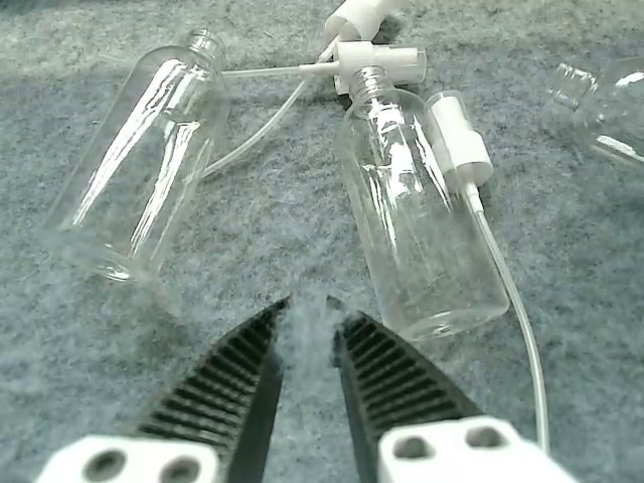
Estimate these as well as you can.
Seen from the camera, the spot at 589,271 lies at a depth of 0.184m.
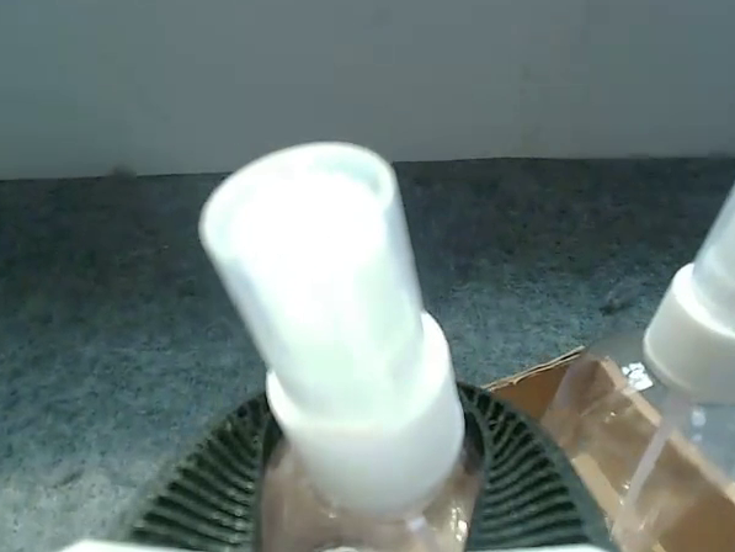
Seen from the camera, the spot at 190,89 lies at a depth of 0.285m.
